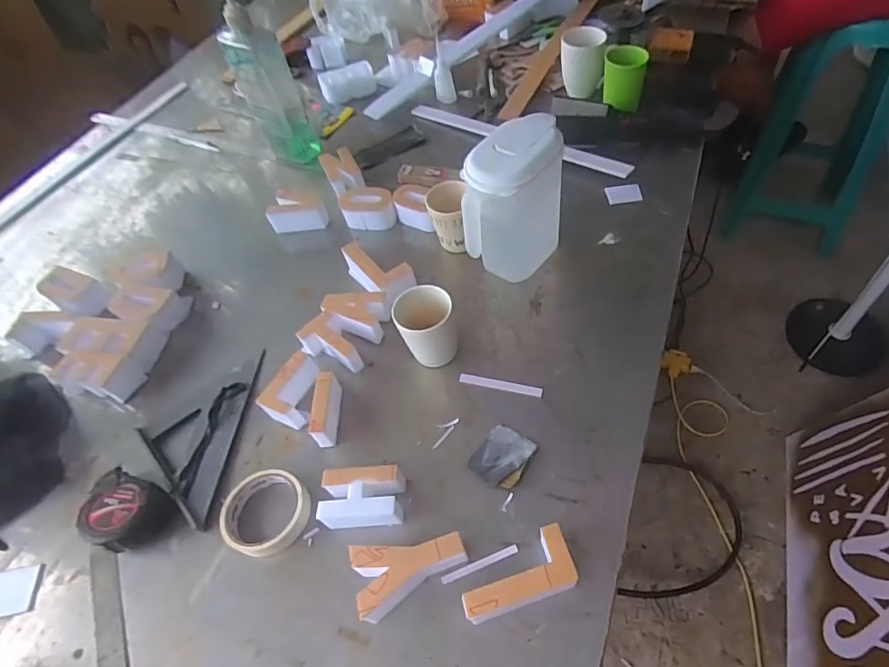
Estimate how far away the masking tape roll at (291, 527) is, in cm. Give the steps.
Edges: (219, 513), (311, 513)
Real span ~ 10.2 cm
Span in pixels = 311 - 219 = 92 px
Focal length ~ 500 px
Depth = focal length * real span / span in pixels = 500 * 10.2 / 92 = 55.4 cm
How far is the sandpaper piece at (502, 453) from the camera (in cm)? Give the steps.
Edges: (517, 431), (486, 483)
Real span ~ 7.0 cm
Span in pixels = sqrt((517 - 486)**2 + (483 - 431)**2) = 61 px
Depth = focal length * real span / span in pixels = 500 * 7.0 / 61 = 57.4 cm
